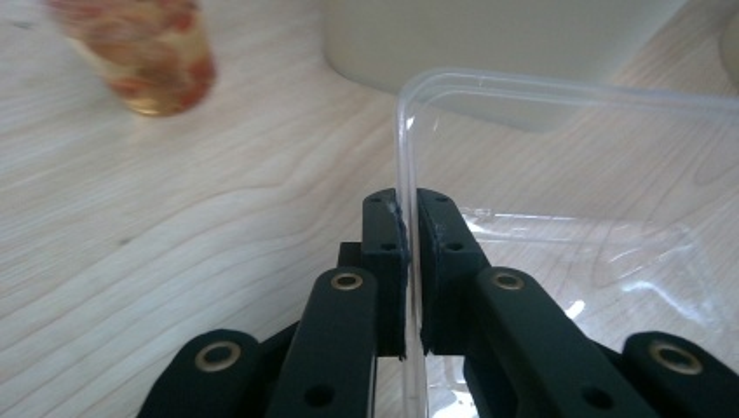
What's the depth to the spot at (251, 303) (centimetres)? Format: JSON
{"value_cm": 14.6}

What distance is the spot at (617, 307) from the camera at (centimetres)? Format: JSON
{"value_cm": 16.2}

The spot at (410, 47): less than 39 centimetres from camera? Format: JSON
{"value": true}

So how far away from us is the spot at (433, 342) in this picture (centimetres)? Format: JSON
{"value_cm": 8.3}

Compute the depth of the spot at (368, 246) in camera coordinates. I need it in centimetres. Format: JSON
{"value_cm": 8.3}

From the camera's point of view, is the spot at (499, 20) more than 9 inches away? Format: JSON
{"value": false}

